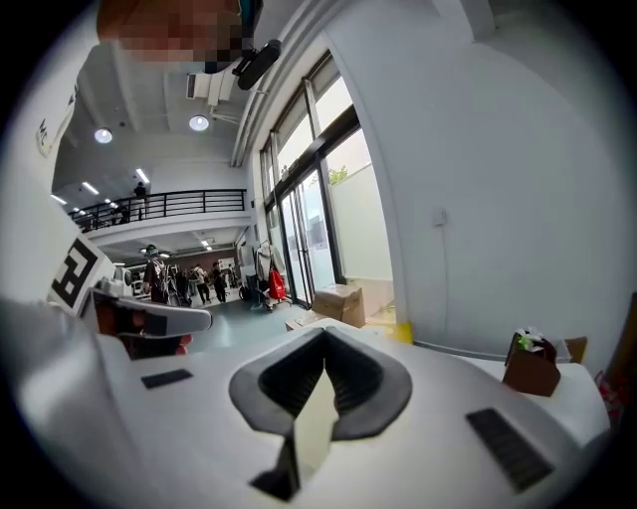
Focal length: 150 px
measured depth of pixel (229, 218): 4.22 m
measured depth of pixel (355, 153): 1.53 m
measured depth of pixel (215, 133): 3.43 m
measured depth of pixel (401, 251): 0.98 m
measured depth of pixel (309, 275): 2.56 m
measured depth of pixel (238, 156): 4.08 m
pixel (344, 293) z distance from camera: 1.43 m
